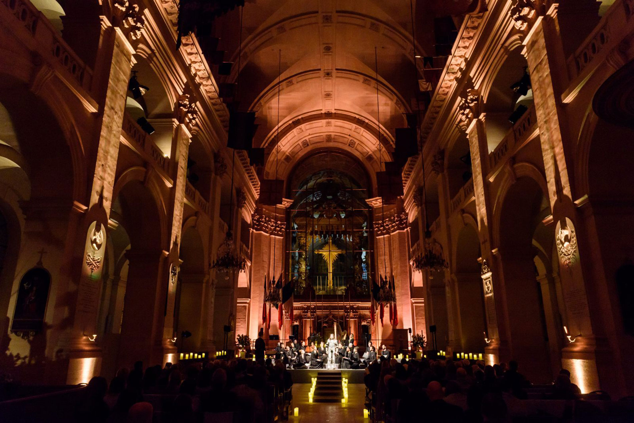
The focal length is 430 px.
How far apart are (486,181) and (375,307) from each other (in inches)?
545

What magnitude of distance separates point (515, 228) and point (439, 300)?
8049 mm

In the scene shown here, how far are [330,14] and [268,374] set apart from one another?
14330mm

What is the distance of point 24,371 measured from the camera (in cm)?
670

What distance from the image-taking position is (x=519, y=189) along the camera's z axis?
1064cm

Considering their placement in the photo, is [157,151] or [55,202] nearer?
[55,202]

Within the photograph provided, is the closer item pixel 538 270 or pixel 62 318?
pixel 62 318

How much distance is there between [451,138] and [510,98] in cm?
316

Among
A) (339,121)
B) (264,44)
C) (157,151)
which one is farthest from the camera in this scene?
(339,121)

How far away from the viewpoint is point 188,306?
14508mm

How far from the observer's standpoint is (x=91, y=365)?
24.7 ft

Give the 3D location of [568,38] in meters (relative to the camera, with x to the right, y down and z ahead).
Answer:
(4.68, -3.22, 8.08)

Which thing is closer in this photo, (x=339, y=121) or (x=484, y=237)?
(x=484, y=237)

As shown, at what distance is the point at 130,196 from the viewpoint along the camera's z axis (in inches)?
433

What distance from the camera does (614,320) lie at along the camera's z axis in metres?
6.68

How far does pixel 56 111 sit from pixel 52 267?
8.30 feet

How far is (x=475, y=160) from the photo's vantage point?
40.6 ft

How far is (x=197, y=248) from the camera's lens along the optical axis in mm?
14961

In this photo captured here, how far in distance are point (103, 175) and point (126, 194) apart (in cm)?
275

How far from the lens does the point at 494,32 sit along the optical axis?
10.8 metres

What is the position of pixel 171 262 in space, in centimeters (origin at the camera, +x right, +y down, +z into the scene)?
(-391, 136, 1162)

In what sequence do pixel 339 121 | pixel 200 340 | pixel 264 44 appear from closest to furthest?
pixel 200 340 < pixel 264 44 < pixel 339 121

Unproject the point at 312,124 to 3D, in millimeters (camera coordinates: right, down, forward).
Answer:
(-259, -5015, 24922)
